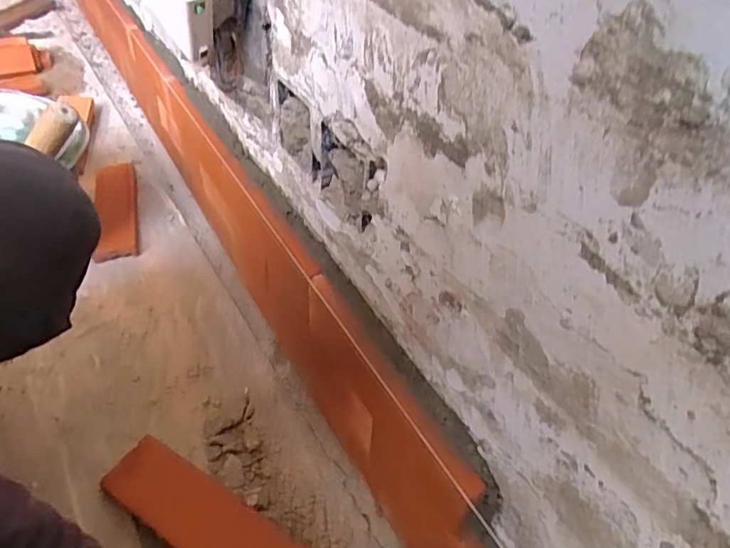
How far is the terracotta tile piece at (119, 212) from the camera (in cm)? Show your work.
Edges: (116, 164), (116, 258)
True size: about 14.7 cm
Size in pixels = 258 - 164 = 94 px
Focal length: about 510 px
Distance = focal length * true size / size in pixels = 510 * 14.7 / 94 = 79.8 cm
